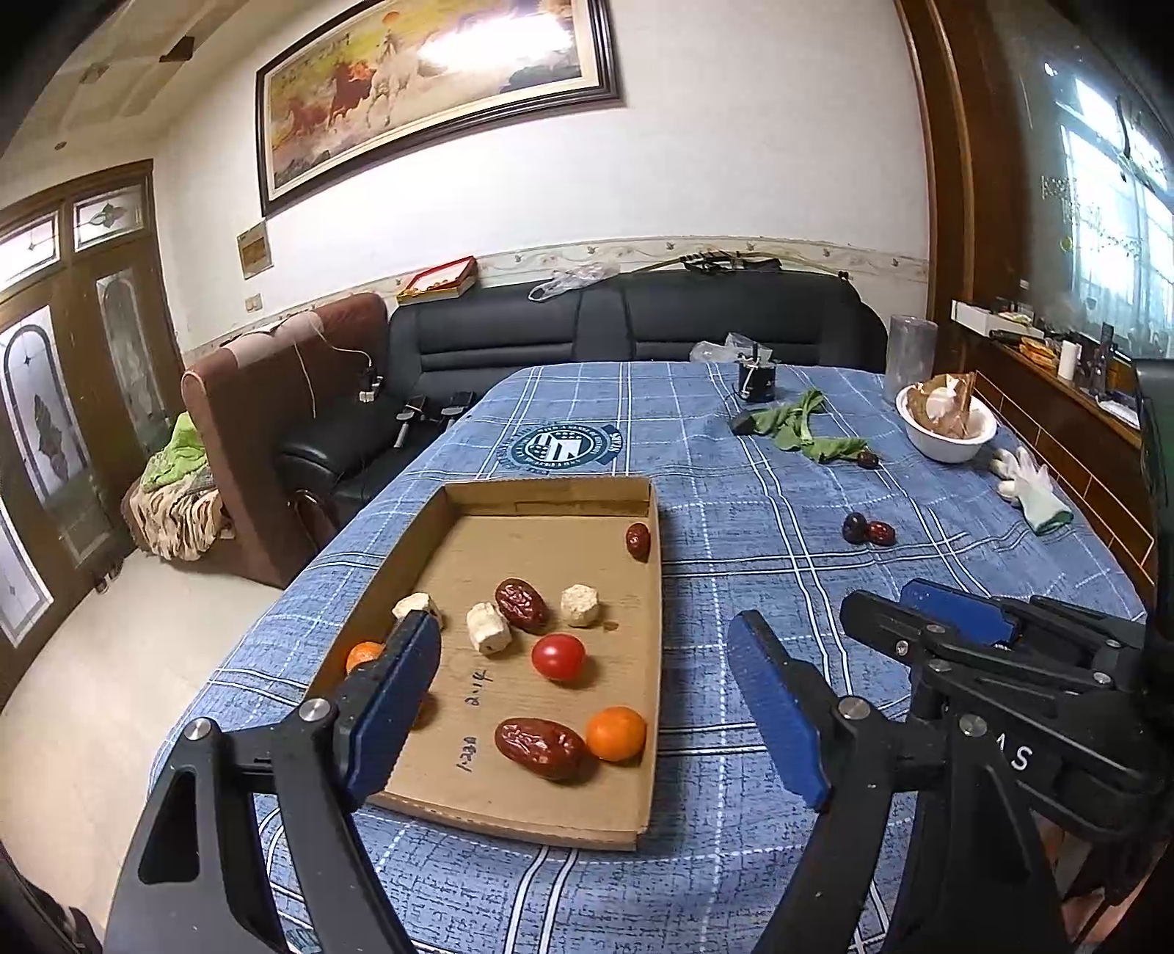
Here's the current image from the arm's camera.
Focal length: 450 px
**Question:** Between the cardboard tray and the tomato at (556, 654), which is further from where the shot was taken?
**Answer:** The cardboard tray.

**Question:** Checking: how far is the cardboard tray at (556, 531) from the tomato at (556, 654)?
**Answer:** Approximately 6.3 inches.

**Question:** how wide the tomato at (556, 654) is?
**Answer:** Approximately 1.2 inches.

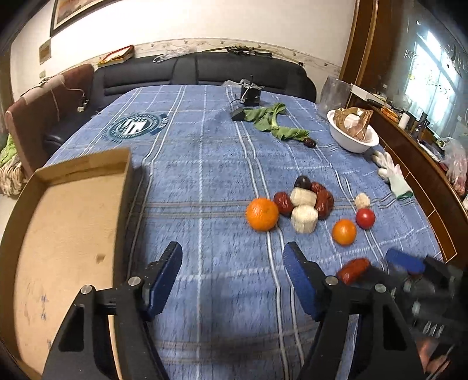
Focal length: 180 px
**Question:** how wide the orange at (262, 214) is?
**Answer:** Approximately 1.4 inches.

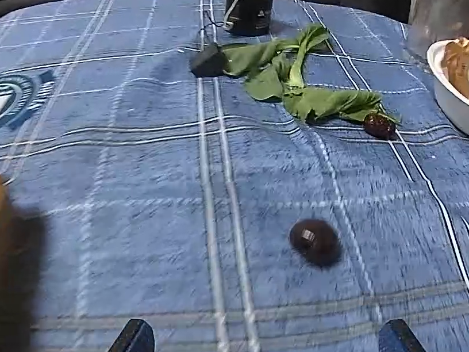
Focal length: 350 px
**Question:** how wide the dark round fruit at (312, 237) is?
**Answer:** Approximately 1.2 inches.

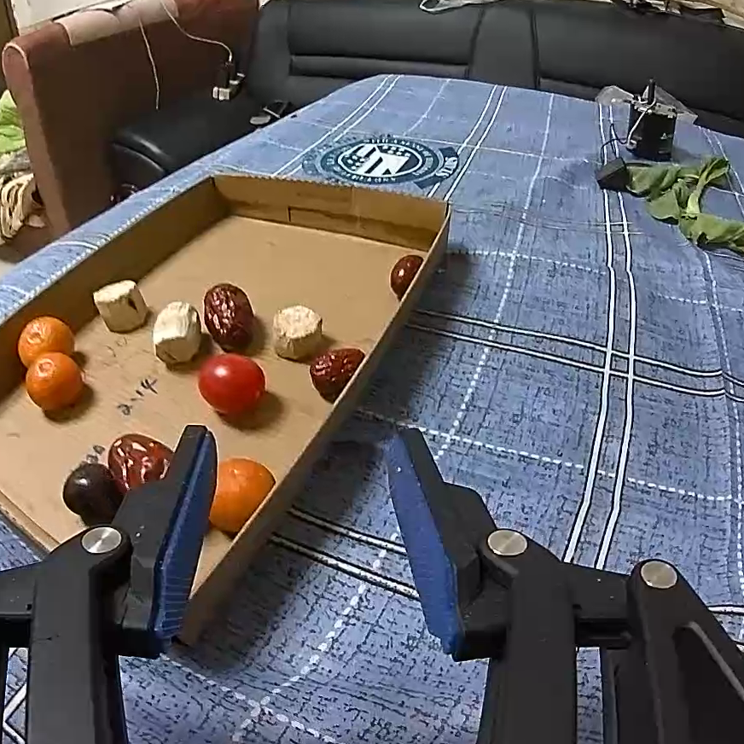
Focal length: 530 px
**Question:** how wide the glossy red tomato is?
**Answer:** Approximately 1.2 inches.

